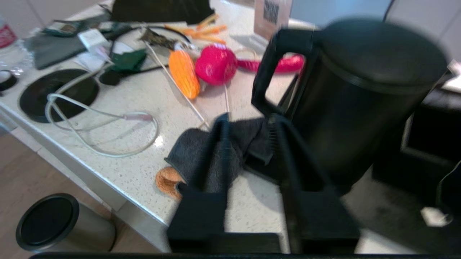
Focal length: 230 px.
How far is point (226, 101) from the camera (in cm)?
44.1
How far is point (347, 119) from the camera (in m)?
0.25
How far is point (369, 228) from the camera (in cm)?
30.5
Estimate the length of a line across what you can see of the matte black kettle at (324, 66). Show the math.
Actual span ≈ 16.9 cm
Edges: (280, 30), (400, 127)
Span in pixels = √((400 − 280)² + (127 − 30)²) = 154 px
